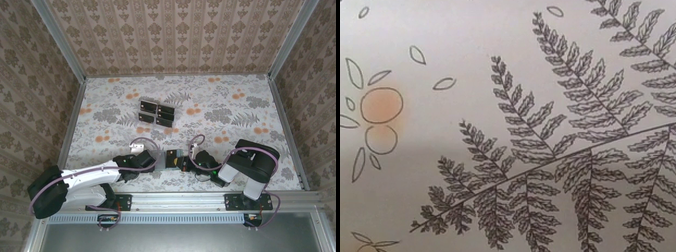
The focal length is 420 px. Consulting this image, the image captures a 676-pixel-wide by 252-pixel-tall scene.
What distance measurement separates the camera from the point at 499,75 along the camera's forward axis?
0.126 m

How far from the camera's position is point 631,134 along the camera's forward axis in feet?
0.385

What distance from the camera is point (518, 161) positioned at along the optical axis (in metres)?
0.120

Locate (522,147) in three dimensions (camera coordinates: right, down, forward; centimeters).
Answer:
(0.4, 0.6, 12.0)

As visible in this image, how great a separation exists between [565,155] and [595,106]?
1.6cm

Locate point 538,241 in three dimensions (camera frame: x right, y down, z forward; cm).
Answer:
(0.8, 3.2, 11.5)

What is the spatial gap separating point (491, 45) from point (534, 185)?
0.043m

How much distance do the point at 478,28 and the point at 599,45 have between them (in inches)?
1.42

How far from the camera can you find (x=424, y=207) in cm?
12.1

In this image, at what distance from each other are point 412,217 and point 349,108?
1.48 inches

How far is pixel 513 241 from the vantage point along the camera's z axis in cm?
11.6

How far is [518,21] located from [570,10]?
1.6 cm

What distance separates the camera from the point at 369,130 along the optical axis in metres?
0.127

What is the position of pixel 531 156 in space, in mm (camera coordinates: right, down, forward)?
(7, 9, 120)

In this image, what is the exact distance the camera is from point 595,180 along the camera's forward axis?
11.6cm

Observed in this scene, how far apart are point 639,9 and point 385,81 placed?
0.256 ft

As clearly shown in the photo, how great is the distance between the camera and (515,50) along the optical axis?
0.415 feet

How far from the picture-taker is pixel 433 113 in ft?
0.412
